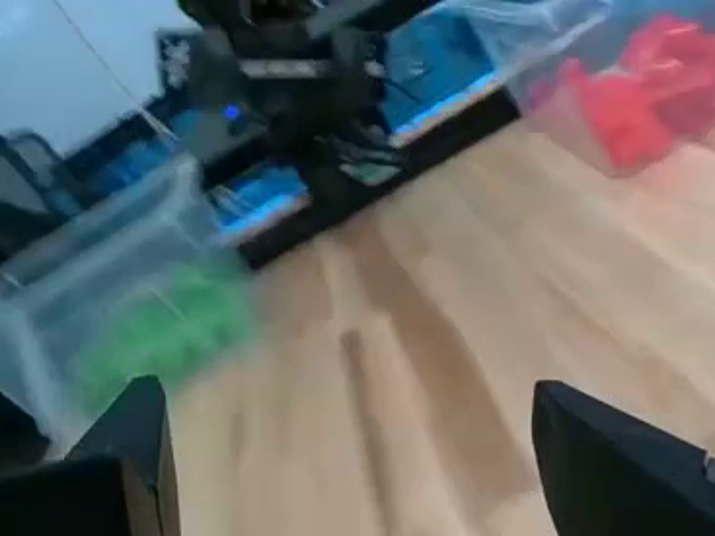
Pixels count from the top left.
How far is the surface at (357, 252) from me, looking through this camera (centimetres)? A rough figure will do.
64
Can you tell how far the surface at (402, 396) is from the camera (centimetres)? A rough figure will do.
41
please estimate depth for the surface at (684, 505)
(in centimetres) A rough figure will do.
6
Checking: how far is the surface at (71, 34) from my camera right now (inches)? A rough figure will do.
117
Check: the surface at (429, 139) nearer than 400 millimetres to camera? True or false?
False
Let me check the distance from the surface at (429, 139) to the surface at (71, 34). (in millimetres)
2808
